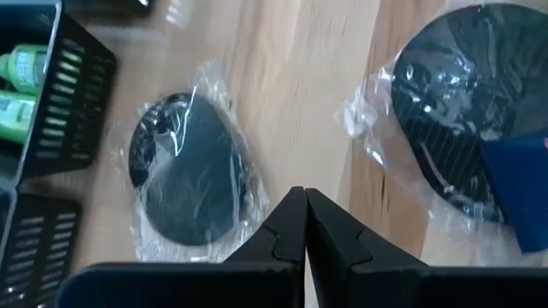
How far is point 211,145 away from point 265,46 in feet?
0.222

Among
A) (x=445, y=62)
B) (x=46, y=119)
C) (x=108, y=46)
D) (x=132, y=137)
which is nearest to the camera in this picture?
(x=445, y=62)

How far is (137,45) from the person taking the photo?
21.9 centimetres

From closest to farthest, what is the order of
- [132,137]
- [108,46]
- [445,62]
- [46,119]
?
1. [445,62]
2. [46,119]
3. [132,137]
4. [108,46]

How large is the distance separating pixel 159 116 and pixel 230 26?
0.075 meters

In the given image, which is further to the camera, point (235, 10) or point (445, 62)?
point (235, 10)

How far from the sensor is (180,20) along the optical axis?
206 mm

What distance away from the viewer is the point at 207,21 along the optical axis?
0.198 metres

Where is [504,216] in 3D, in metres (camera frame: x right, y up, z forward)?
(0.091, -0.025, 0.117)

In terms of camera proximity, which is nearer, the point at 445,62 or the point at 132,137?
the point at 445,62

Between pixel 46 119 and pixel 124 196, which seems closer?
pixel 46 119

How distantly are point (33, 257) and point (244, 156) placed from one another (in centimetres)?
15.1

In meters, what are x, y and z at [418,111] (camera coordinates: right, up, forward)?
(0.066, 0.020, 0.136)

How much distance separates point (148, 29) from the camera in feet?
0.710

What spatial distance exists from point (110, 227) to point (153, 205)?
48 millimetres

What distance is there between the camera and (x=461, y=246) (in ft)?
0.435

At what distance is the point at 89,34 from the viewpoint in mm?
191

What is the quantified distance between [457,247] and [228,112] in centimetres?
14.0

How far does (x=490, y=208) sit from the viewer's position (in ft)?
0.395

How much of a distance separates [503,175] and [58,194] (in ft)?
0.891

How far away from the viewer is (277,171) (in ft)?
0.555

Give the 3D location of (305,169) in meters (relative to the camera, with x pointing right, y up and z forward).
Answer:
(0.017, -0.008, 0.163)

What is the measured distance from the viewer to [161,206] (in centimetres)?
18.9
